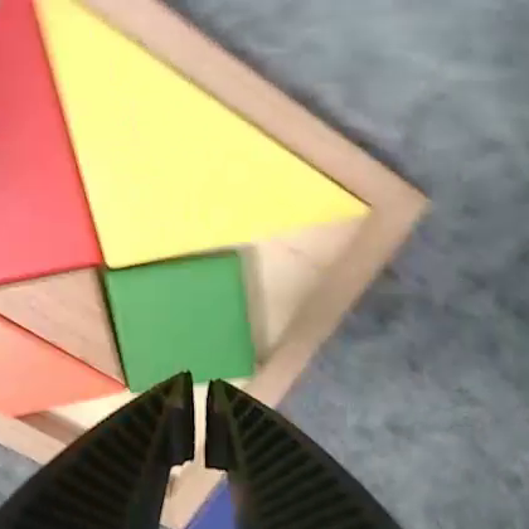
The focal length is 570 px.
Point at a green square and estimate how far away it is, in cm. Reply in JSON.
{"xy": [179, 318], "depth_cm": 15.4}
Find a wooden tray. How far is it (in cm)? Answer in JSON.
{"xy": [397, 209], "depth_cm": 14.9}
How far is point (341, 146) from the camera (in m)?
0.14
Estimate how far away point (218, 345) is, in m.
0.16
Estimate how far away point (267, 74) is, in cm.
14.8
